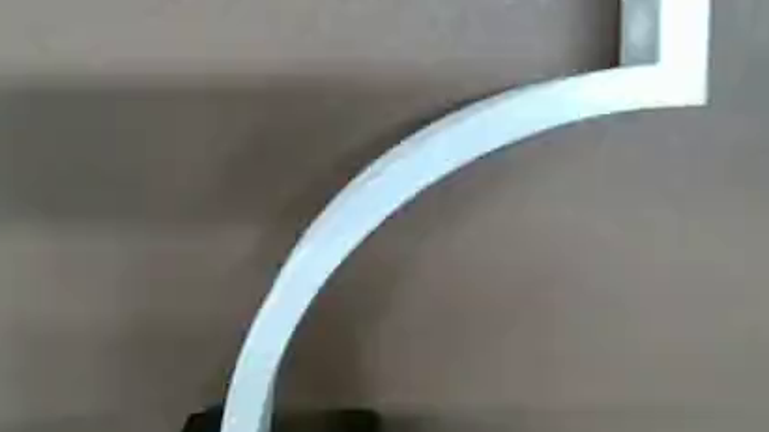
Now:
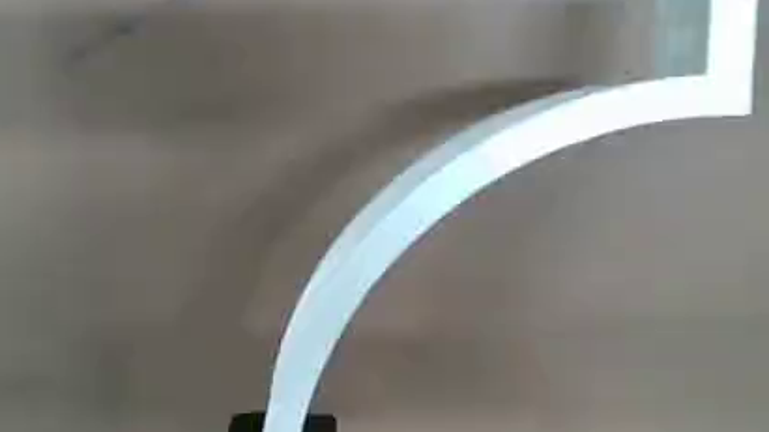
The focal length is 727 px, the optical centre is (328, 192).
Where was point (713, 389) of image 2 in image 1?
out of view
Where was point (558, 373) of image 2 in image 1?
[624, 420]
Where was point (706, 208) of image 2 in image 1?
out of view
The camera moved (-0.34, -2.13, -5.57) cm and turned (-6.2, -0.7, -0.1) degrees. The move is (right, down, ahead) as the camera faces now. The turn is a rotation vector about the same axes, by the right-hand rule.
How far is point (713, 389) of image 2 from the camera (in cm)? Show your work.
Same point in image 1: out of view, so can't triangulate
Estimated depth ≈ 20.7 cm
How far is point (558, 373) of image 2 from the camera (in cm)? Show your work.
Same point in image 1: (624, 420)
Lens distortion: small
Without the rotation = (624, 420) rotated by (6.2, 0.7, 0.1) degrees = (626, 338)
Parallax in x = 626 - 558 = 68 px
Pixels from centre = 626 - 328 = 298 px
Depth = (focal length · move right - pixels from centre · move ahead) / parallax = (727 · (-0.34) - 298 · (-5.57)) / 68 = (-247.18 - (-1659.86)) / 68 = 1412.68 / 68 = 20.8 cm
